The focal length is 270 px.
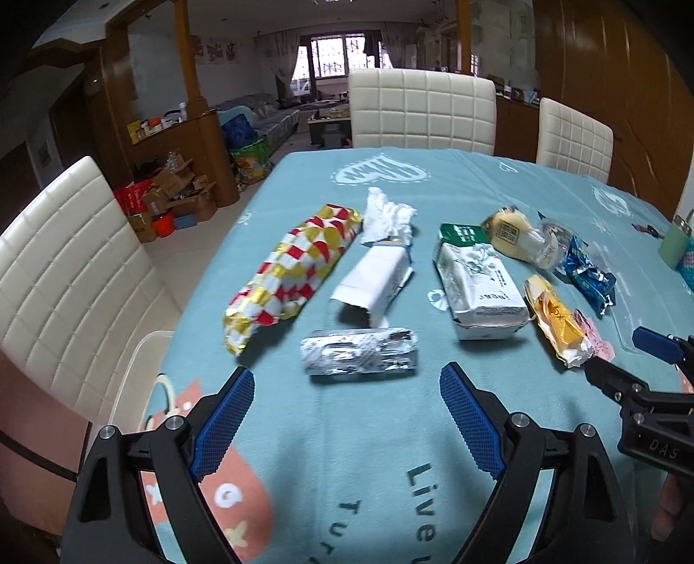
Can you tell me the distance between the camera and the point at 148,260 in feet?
1.59

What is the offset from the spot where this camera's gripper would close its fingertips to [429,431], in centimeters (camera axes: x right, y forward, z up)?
(5.2, 1.7, -5.1)

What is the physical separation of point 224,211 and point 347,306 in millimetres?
2197

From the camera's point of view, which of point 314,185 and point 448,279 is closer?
point 448,279

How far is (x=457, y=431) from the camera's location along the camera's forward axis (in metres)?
0.14

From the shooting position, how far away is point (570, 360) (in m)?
0.15

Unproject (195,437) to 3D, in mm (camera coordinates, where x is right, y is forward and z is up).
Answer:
(-46, 63, -43)

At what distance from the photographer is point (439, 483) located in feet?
0.40

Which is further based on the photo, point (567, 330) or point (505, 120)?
point (505, 120)

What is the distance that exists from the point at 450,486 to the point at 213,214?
2.37m

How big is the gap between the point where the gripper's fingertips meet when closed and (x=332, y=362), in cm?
3.5

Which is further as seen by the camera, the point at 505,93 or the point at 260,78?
the point at 260,78

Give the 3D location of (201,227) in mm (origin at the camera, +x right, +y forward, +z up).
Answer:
(-1183, 1884, 546)

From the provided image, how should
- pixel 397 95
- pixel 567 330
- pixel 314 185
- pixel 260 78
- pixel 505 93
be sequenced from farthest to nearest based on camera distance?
pixel 260 78 → pixel 505 93 → pixel 397 95 → pixel 314 185 → pixel 567 330

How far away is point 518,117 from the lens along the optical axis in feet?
4.46

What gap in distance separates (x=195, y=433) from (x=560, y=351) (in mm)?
233

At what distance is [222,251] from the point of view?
29.8 cm

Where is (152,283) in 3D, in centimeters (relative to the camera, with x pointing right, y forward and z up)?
(-45.6, 50.4, 2.8)

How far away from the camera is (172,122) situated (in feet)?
5.02

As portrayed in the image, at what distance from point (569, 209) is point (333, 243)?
16.98 inches

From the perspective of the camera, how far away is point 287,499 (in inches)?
4.78

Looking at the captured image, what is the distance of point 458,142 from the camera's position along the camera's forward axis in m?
0.58

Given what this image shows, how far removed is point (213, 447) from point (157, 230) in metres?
2.47

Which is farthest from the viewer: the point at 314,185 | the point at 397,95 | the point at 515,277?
the point at 397,95

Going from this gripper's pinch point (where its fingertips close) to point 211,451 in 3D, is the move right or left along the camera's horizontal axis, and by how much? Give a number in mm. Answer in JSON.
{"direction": "left", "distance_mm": 43}

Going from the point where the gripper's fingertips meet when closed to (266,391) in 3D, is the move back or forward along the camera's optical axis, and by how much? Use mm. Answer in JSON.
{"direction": "forward", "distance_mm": 43}

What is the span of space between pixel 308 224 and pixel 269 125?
3.62 metres
